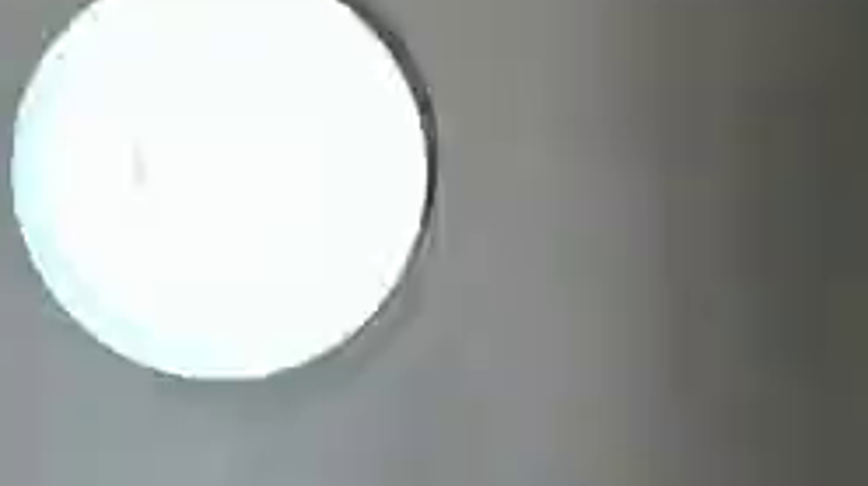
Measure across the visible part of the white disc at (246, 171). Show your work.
Actual size ≈ 18.9 cm
Edges: (12, 171), (428, 171)
Apparent size = 428 - 12 = 416 px
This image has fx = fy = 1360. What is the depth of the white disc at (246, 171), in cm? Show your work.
Depth = focal length × actual size / apparent size = 1360 × 18.9 / 416 = 61.8 cm
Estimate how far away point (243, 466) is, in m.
0.633
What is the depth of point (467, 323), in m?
0.622
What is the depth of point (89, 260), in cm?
62.3
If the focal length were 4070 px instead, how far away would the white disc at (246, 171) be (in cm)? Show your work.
Depth = focal length × actual size / apparent size = 4070 × 18.9 / 416 = 184.9 cm
